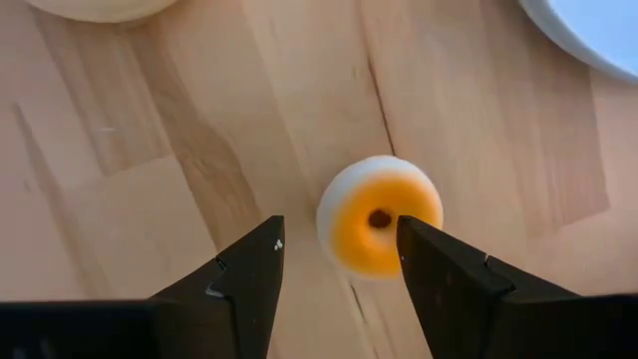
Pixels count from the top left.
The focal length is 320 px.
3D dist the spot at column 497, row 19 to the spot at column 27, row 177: 8 in
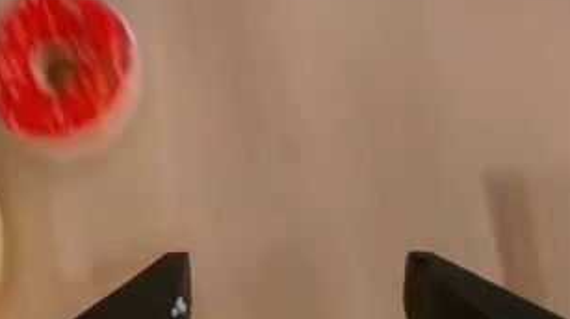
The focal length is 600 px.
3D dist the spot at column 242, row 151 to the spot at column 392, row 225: 2 in
